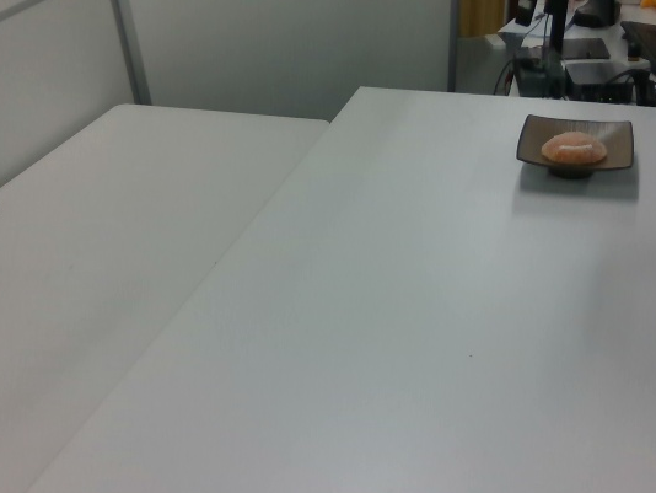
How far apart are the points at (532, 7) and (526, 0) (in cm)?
1.4
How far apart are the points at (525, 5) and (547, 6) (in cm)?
9.9
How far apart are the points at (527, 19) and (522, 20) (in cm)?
0.8
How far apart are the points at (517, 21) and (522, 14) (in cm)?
1.7
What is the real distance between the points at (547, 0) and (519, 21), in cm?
9.3
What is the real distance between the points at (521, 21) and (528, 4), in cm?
2.6
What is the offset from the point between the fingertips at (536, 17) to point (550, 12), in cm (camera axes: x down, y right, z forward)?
-1.7, 3.0, 2.6
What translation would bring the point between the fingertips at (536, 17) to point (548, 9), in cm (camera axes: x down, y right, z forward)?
-2.2, 2.6, 2.6
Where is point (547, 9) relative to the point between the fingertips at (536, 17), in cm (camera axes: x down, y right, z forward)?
-2.3, 2.4, 2.7
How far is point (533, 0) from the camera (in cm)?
103.8
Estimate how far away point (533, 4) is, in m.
1.040
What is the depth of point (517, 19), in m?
1.057
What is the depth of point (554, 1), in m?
1.111
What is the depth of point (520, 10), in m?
1.049
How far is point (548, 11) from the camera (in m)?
1.123
